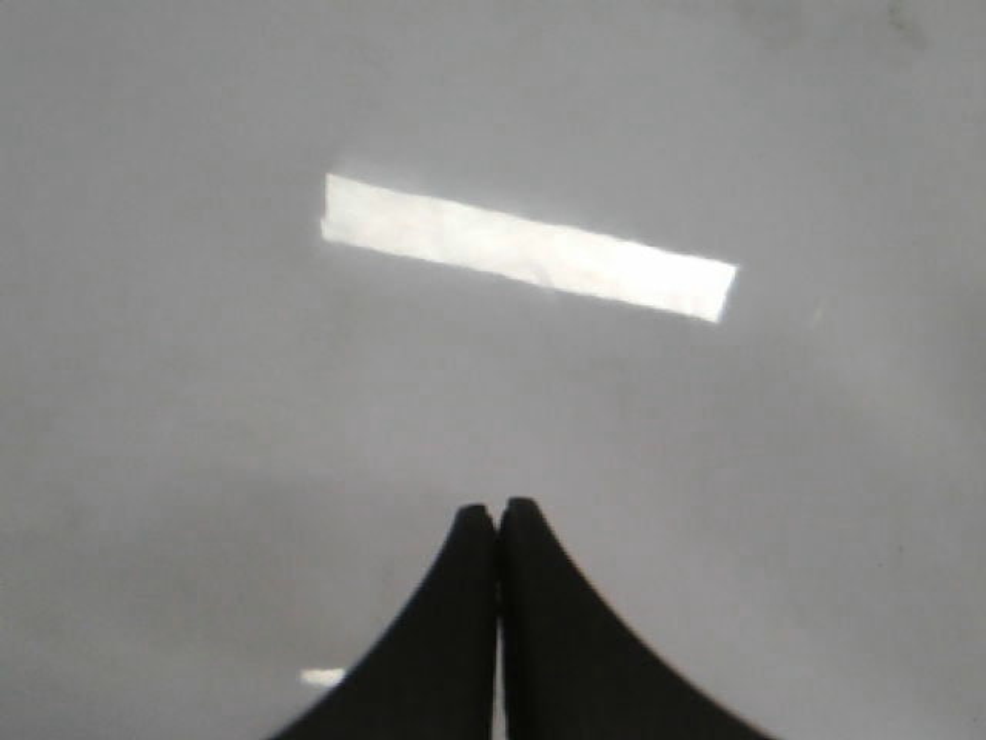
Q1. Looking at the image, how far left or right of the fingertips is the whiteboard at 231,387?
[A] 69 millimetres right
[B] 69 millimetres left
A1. [B]

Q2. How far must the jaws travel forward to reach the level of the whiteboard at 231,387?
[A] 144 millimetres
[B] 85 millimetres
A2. [B]

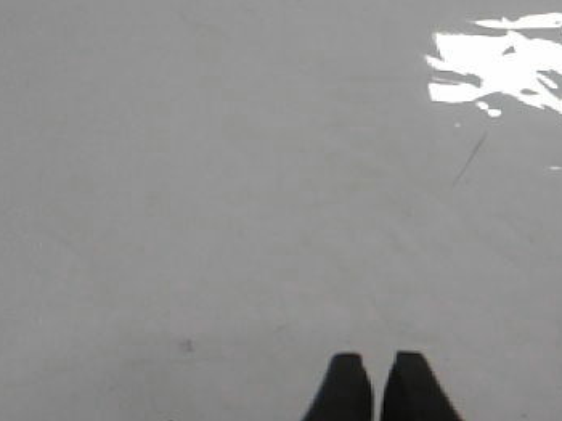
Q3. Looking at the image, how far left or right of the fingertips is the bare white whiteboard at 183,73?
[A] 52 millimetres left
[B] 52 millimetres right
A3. [A]

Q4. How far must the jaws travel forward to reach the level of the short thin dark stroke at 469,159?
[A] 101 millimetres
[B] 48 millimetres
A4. [A]

